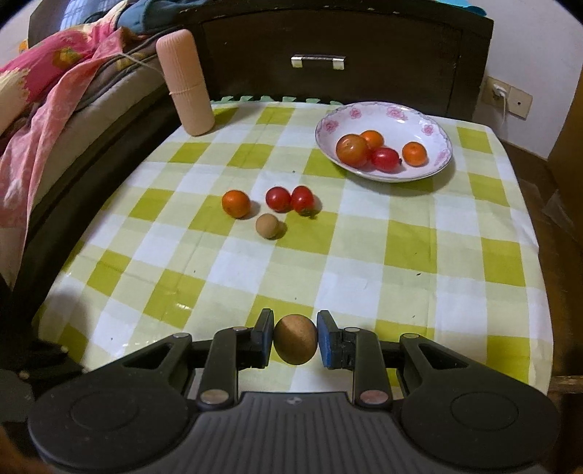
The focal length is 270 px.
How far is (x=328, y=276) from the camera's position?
10.05 inches

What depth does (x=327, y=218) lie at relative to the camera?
0.294 metres

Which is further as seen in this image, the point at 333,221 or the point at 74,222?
the point at 74,222

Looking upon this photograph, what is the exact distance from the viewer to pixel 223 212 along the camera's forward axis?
1.032 feet

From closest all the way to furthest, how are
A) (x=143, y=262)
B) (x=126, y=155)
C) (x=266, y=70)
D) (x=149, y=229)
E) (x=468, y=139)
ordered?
(x=143, y=262)
(x=149, y=229)
(x=468, y=139)
(x=126, y=155)
(x=266, y=70)

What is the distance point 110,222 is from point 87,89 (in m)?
0.231

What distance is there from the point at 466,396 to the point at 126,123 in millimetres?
532

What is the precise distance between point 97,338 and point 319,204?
0.973ft

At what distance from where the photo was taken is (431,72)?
1.039ft

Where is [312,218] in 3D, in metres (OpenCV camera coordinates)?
(0.021, -0.037, 0.295)

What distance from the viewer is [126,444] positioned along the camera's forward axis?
3.5cm

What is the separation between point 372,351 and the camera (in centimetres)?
8.1

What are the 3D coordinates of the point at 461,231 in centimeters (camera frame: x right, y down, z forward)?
(18.6, -2.4, 26.0)

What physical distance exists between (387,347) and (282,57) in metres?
0.485

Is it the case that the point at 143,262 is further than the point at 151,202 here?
No

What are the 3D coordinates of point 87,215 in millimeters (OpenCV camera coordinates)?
(-322, -59, 334)

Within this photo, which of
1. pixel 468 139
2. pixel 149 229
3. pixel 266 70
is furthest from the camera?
pixel 266 70

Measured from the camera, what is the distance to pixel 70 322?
0.798 ft

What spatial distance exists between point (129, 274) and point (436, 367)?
0.312 meters

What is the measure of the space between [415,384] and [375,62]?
0.453 m

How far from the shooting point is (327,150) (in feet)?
1.054

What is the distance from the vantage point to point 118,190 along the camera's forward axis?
1.187 ft

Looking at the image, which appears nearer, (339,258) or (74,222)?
(339,258)
